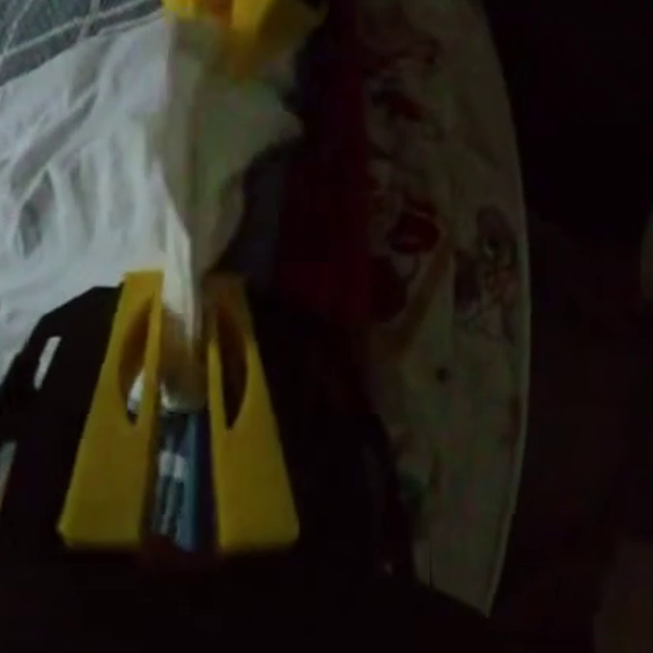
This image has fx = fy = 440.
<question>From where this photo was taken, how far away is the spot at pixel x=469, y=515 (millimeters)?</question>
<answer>205</answer>
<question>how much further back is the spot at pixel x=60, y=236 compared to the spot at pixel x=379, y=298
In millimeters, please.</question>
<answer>33</answer>
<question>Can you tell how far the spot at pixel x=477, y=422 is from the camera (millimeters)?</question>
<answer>210</answer>
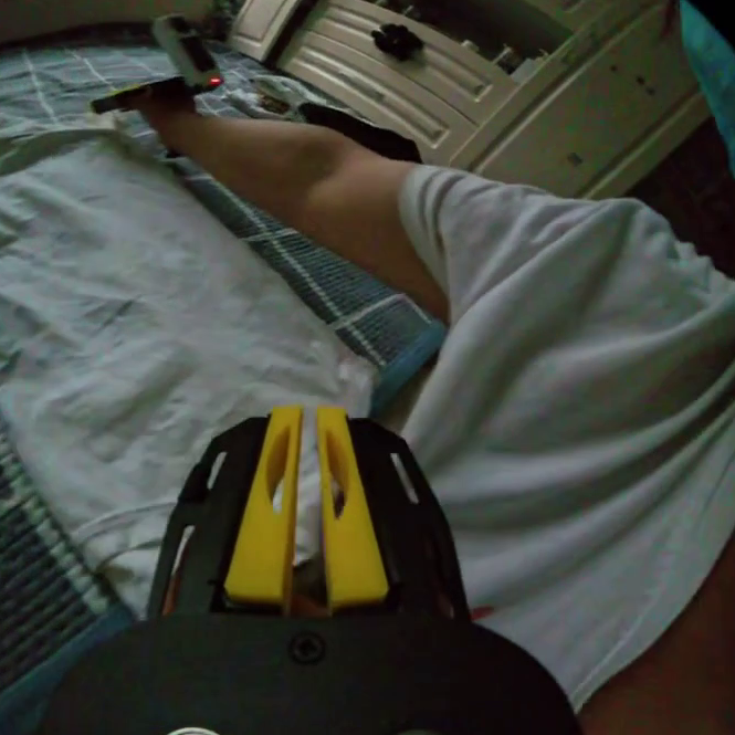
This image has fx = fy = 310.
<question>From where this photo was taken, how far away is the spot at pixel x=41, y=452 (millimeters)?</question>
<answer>122</answer>
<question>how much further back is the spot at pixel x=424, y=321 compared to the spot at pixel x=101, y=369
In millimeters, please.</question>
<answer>372</answer>
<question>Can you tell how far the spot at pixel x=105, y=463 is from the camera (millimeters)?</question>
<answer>151</answer>
